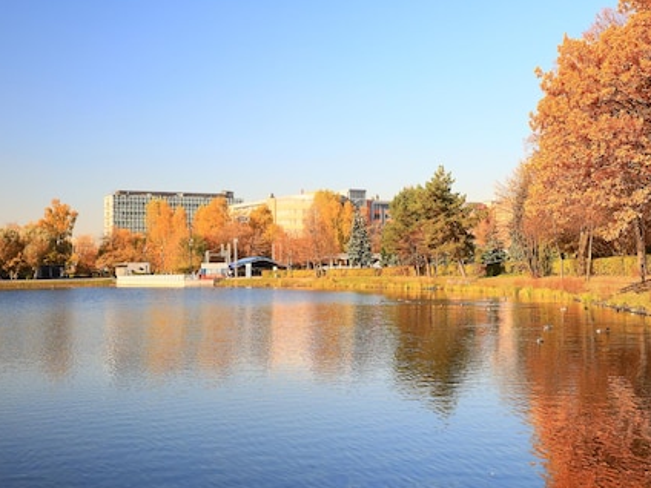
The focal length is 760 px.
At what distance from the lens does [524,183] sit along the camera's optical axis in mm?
69967

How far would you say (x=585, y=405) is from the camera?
19.4 metres

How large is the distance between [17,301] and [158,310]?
26299 mm

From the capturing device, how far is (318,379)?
977 inches

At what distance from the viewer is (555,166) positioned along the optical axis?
4234 cm

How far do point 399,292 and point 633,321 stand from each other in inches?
1625

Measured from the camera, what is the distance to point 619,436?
53.1ft

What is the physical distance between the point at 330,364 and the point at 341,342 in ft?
21.0

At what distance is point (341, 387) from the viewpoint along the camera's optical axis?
23331mm

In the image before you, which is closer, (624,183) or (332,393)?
(332,393)

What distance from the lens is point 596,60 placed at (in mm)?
39477

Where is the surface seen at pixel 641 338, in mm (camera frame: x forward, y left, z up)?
(32063, -13495, -4041)

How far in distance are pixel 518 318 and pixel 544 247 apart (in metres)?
32.0

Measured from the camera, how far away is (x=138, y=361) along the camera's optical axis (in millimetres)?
29588

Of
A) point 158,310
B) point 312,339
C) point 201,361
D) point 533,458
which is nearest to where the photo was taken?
point 533,458

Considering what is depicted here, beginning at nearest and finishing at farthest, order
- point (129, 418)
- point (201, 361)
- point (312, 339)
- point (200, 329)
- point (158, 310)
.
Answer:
point (129, 418) → point (201, 361) → point (312, 339) → point (200, 329) → point (158, 310)

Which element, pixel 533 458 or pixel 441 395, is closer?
pixel 533 458

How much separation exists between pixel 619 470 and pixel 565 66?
33.1m

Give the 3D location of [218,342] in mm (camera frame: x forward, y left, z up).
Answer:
(35646, 4974, -4620)

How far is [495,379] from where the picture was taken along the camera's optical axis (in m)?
23.9

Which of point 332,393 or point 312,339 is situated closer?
point 332,393

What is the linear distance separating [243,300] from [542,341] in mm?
46391

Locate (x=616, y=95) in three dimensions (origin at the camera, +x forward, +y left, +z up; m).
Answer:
(39.11, -15.25, 7.76)
